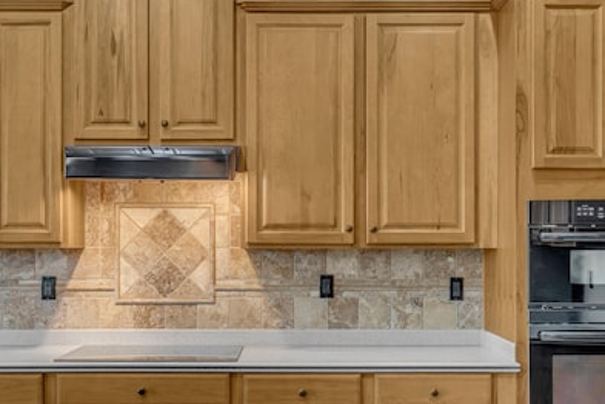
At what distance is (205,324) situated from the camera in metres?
3.55

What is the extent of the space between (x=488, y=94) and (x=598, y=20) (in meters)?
0.53

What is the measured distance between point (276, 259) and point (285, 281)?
4.6 inches

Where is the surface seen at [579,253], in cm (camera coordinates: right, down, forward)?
(114, 21, 298)

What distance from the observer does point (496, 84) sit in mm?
3291

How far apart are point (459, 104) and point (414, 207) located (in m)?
0.50

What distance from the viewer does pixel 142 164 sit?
3.18m

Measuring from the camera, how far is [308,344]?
3531 mm

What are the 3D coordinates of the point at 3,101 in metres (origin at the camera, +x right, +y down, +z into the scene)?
(-1.35, -0.46, 3.28)

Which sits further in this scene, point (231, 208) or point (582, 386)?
point (231, 208)

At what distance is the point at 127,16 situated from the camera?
327 cm

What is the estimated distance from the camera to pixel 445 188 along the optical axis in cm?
326

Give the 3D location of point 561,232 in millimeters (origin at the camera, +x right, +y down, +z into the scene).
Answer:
(1064, 125, 2983)

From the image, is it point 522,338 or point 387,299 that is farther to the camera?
point 387,299

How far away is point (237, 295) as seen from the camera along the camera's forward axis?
3568mm

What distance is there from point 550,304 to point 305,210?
1.12 metres

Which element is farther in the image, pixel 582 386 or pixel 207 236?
pixel 207 236

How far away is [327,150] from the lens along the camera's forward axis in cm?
328

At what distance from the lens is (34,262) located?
3.57 metres

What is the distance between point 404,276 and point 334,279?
344mm

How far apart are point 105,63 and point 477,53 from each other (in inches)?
66.0
